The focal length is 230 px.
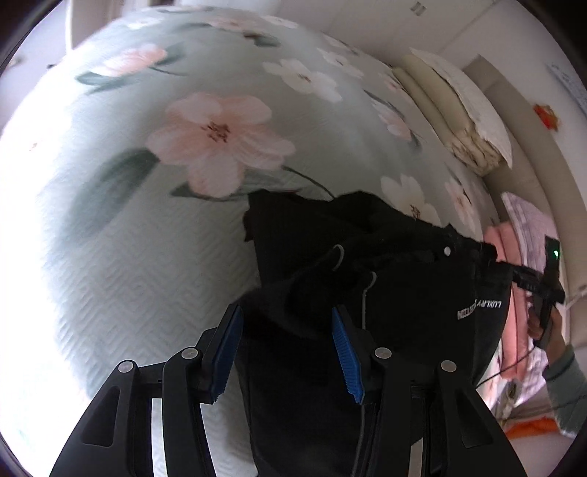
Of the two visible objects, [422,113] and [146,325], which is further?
[422,113]

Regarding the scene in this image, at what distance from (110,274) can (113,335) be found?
5.9 centimetres

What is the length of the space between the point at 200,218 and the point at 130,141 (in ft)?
0.484

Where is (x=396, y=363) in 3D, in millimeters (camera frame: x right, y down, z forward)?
(38, 42, 69)

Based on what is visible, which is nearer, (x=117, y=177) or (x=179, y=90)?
(x=117, y=177)

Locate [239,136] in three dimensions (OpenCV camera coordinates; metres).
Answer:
(-0.072, -0.155, 0.283)

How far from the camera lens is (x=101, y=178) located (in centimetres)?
18.5

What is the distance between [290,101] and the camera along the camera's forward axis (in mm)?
361

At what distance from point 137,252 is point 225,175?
0.445ft

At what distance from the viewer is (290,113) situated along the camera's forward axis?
34.6cm

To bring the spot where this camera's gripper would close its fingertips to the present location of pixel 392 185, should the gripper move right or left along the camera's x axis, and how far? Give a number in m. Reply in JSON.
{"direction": "right", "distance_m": 0.198}

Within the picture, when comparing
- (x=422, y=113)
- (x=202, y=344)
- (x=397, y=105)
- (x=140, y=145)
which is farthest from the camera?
(x=422, y=113)

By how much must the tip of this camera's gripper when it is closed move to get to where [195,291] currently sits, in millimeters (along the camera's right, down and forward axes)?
(-93, 7, 74)

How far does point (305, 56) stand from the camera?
48.3cm

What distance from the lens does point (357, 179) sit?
1.182 feet

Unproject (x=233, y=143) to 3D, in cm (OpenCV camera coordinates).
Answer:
(-7.8, -14.0, 27.5)

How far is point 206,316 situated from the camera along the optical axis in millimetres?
202

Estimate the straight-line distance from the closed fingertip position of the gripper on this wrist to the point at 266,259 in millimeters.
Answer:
73

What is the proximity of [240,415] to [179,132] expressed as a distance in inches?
13.32

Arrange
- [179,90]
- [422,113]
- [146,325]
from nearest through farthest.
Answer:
[146,325] → [179,90] → [422,113]

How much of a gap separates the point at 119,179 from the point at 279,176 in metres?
0.204

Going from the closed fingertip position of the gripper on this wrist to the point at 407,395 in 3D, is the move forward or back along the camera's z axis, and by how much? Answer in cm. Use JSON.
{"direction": "back", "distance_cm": 7.7}

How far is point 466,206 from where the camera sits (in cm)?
61.0

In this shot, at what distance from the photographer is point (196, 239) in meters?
0.221

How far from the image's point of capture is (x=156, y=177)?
0.218m

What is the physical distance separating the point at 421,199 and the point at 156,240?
504 mm

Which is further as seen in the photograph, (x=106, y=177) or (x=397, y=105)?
(x=397, y=105)
